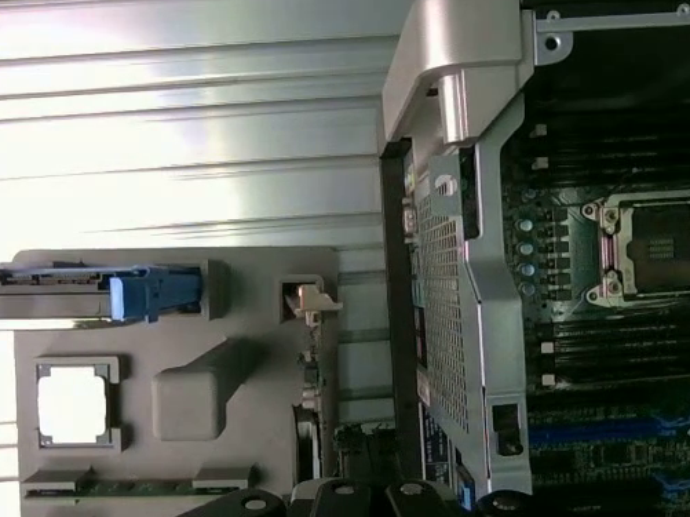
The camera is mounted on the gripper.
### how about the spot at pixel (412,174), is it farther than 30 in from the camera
nope

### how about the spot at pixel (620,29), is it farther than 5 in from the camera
yep

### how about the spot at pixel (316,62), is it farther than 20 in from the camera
nope

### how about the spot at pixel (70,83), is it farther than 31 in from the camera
nope

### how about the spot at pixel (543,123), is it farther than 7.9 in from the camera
yep

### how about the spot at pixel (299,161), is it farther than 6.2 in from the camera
yep

